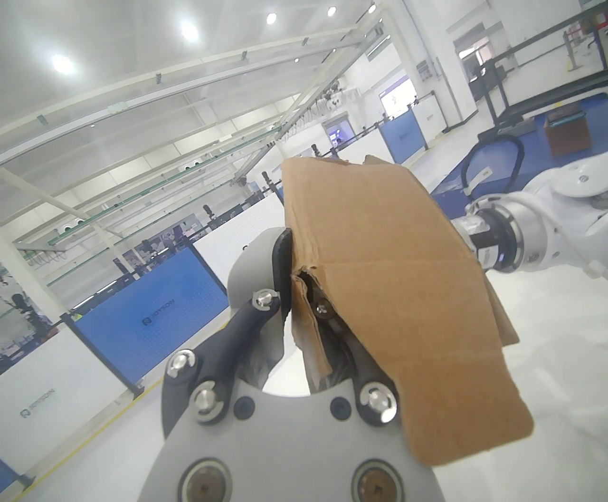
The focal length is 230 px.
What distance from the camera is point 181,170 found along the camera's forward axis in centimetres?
582.3

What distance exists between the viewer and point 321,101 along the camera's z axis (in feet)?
21.13

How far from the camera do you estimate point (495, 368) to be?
6.6cm

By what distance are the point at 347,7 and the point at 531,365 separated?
7.53 metres

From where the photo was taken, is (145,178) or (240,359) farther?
(145,178)

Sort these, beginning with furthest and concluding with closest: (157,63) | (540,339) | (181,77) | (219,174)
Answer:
1. (219,174)
2. (181,77)
3. (157,63)
4. (540,339)

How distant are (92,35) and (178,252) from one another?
129.57 inches

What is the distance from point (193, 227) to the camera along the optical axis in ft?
18.30

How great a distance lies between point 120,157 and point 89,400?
4.49 metres

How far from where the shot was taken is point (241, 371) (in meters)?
0.07

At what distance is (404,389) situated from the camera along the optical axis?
0.212 ft

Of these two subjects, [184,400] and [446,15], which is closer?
[184,400]

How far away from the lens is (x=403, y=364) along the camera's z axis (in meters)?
0.07

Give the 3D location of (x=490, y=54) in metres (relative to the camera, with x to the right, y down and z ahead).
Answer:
(4.567, -4.591, 4.752)

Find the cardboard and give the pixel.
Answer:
[389, 304]

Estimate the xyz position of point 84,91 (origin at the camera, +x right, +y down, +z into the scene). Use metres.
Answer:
(-3.426, -2.575, 3.353)

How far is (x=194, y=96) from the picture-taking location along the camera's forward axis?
5.03 meters

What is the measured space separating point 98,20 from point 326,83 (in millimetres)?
5184
